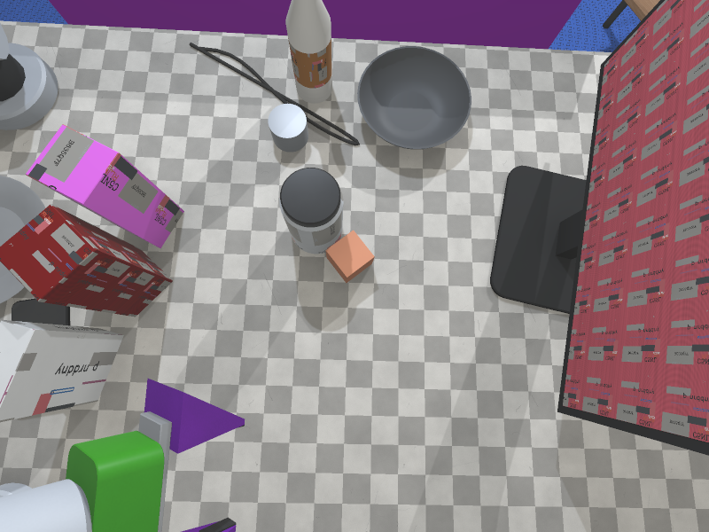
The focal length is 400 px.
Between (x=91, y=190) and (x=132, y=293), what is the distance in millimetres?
156

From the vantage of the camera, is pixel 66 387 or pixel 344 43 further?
pixel 344 43

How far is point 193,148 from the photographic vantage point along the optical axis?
0.643 metres

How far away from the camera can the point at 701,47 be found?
0.401 metres

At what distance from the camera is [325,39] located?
0.544m

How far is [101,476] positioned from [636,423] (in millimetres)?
418

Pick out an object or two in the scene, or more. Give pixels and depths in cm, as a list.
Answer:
- cylinder (288, 127): 60.9 cm
- monitor (628, 238): 44.1 cm
- bowl (414, 97): 67.2 cm

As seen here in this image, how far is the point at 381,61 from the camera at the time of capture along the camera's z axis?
64.7 cm

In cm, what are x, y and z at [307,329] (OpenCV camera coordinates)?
(-7.0, 9.3, 59.3)

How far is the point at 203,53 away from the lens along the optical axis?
678 millimetres

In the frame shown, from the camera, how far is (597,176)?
1.753 ft

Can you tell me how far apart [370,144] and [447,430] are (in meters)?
0.453

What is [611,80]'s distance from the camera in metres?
0.558

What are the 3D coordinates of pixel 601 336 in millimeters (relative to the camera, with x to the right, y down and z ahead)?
(274, 78, 448)

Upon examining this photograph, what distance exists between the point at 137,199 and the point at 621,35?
2007mm

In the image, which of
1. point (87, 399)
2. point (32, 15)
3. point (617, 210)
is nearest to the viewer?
point (617, 210)

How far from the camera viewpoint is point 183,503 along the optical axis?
1.772 ft

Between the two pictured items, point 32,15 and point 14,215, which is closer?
point 14,215
